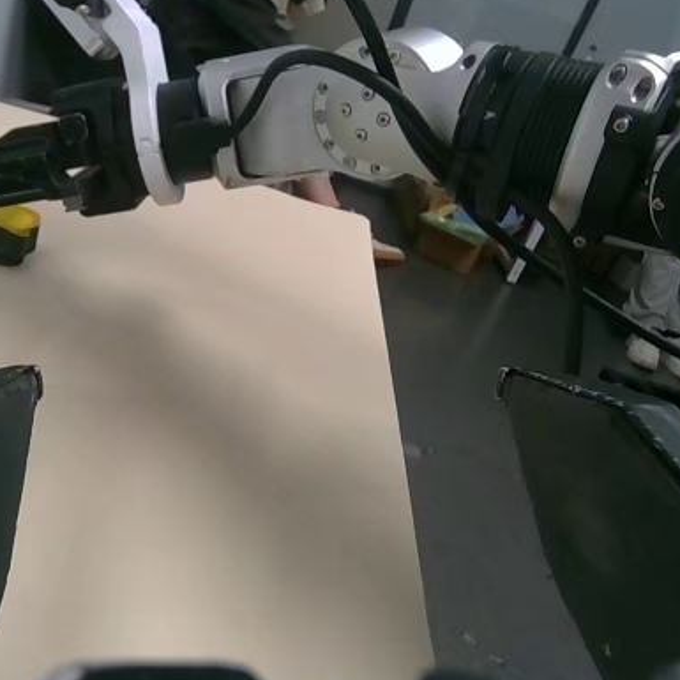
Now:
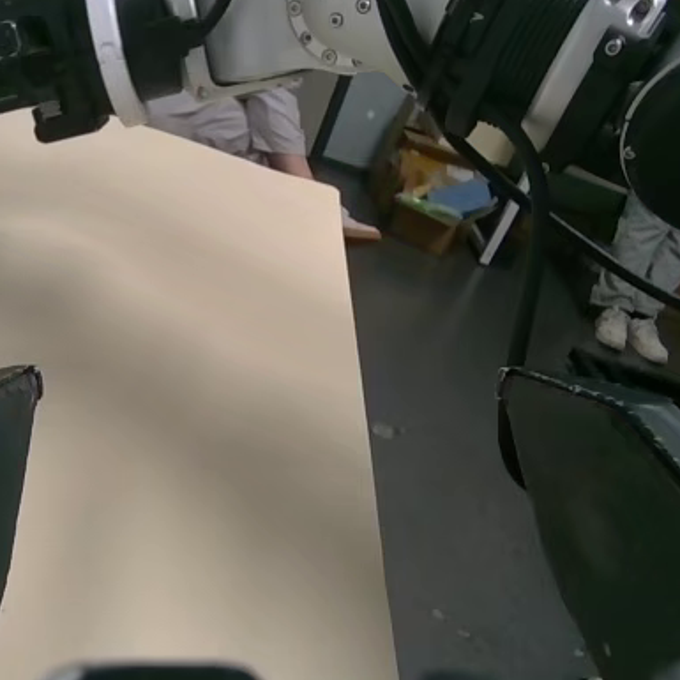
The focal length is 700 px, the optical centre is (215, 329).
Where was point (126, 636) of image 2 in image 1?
hidden
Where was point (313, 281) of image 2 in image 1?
[345, 312]
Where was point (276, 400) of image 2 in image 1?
[314, 429]
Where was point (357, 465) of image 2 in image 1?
[392, 493]
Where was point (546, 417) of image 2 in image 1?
on the gripper
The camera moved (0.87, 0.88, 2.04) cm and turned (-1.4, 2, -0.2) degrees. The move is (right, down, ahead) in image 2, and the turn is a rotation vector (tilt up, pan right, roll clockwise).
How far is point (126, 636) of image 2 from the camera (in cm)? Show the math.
In image 1: hidden, so can't triangulate
Estimated depth ≈ 22.9 cm
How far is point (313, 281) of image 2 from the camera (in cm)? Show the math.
In image 1: (345, 312)
Lens distortion: small
Corrected for the turn = (345, 312) rotated by (1.4, -2, 0.2) degrees = (320, 295)
Disparity in y = 295 - 281 = 14 px
Pixels from centre = 295 - 329 = -34 px
Depth = (focal length * move down - pixels from centre * move ahead) / disparity = (700 * 0.88 - (-34) * 2.04) / 14 = (616 - (-69.36)) / 14 = 685.36 / 14 = 49.0 cm
